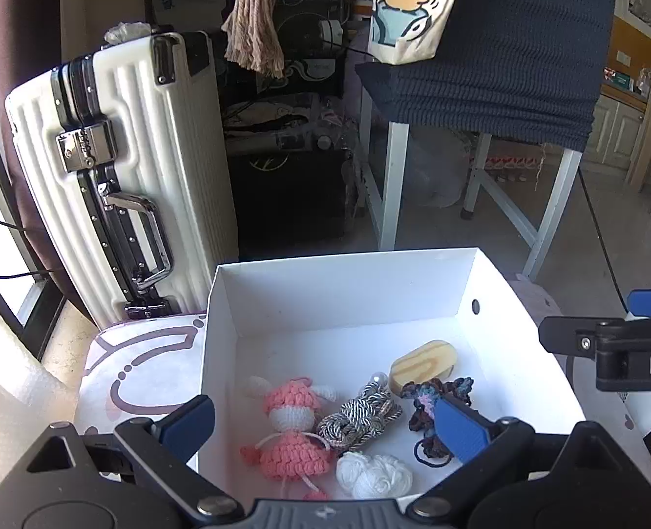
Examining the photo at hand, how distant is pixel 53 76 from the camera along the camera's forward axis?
0.275 metres

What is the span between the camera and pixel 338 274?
40.8 cm

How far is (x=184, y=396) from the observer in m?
0.379

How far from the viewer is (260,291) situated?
0.407 m

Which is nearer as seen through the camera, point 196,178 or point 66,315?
point 196,178

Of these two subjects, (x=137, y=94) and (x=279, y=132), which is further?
(x=279, y=132)

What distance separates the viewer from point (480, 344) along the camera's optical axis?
416 millimetres

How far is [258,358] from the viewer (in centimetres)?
42.3

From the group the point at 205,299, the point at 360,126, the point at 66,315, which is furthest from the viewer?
the point at 360,126

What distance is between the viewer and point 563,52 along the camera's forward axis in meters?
0.394

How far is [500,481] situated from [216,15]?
3.993ft

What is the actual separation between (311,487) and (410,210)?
2.892ft

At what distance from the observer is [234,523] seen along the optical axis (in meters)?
0.051

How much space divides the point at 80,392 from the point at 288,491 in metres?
0.320

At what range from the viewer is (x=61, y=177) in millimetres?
347

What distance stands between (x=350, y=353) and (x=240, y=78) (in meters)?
1.004

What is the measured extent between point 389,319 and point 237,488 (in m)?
0.281

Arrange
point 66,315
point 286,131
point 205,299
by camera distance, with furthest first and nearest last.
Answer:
point 286,131, point 66,315, point 205,299

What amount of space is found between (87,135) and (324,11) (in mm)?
1087

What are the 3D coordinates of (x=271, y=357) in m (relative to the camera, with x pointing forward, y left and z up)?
(0.425, 0.066, -0.112)

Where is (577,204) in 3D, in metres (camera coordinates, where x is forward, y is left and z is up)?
(1.203, -1.012, 0.280)

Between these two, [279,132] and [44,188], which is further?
[279,132]

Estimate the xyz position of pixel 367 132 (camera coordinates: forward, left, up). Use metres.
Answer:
(0.870, -0.103, 0.334)
